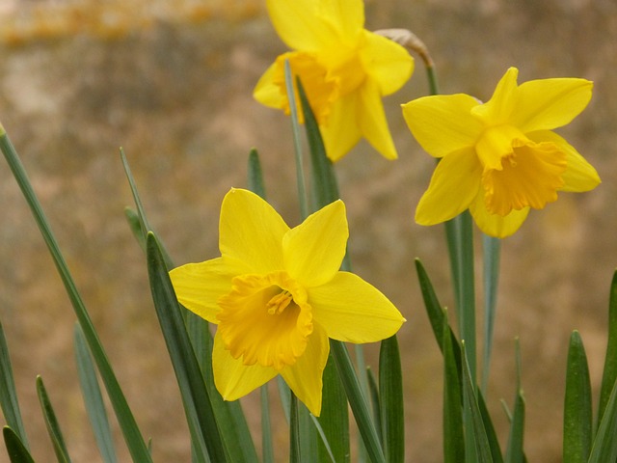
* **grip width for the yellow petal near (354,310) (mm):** 21
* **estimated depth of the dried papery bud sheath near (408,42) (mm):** 520
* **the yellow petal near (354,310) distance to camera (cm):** 40.7
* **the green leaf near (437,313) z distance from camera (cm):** 51.8
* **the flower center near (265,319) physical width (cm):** 3.5
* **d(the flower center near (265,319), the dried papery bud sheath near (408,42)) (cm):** 14.5
